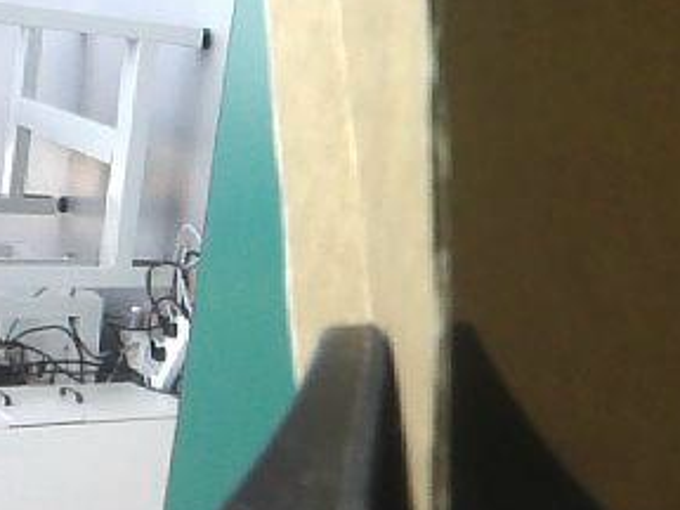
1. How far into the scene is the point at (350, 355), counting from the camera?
10.9 centimeters.
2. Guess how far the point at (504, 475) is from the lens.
Somewhere near 8.8 centimeters.
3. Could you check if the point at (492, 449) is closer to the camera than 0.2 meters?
yes
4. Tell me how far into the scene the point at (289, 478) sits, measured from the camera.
Roughly 9.0 centimeters from the viewpoint.
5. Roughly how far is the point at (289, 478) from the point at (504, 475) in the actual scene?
Roughly 1.6 centimeters in a straight line.
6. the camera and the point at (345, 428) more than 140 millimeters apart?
no
